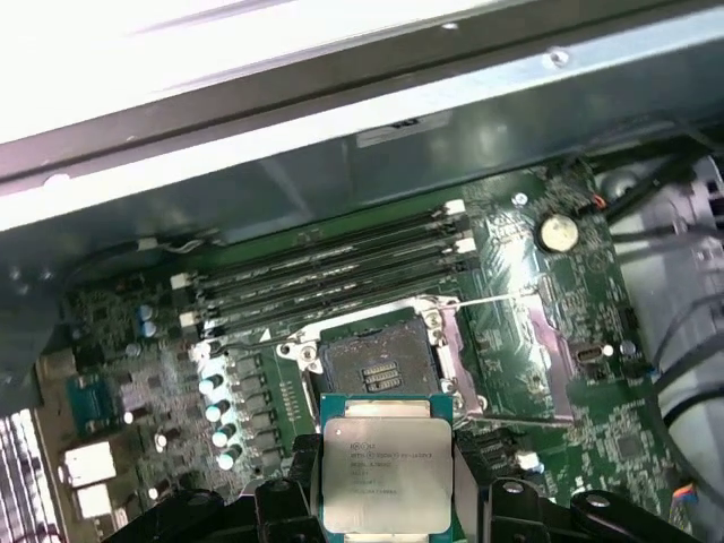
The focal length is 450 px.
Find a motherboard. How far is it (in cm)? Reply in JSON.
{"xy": [476, 293], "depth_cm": 24.6}
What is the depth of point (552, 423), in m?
0.242
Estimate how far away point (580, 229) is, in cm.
24.7
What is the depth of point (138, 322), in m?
0.247
